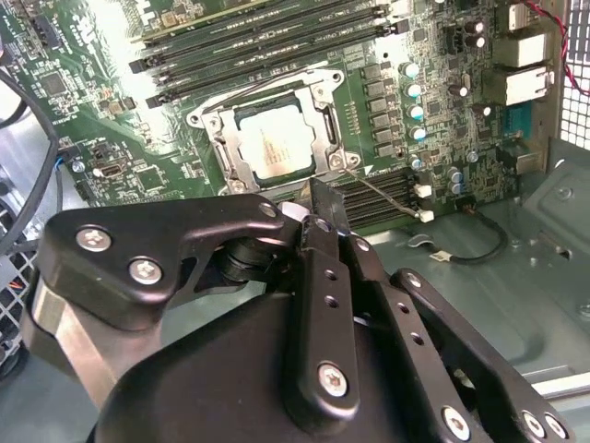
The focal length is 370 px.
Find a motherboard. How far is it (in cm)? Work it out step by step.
Position in the image: (172, 99)
Edge pixels: (49, 116), (530, 116)
Span in the image = 530 - 49 = 481 px
Actual span: about 31.3 cm
Distance from the camera = focal length * actual span / span in the image = 370 * 31.3 / 481 = 24.1 cm
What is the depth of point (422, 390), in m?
0.069
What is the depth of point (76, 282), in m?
0.065
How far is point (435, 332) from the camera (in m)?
0.106
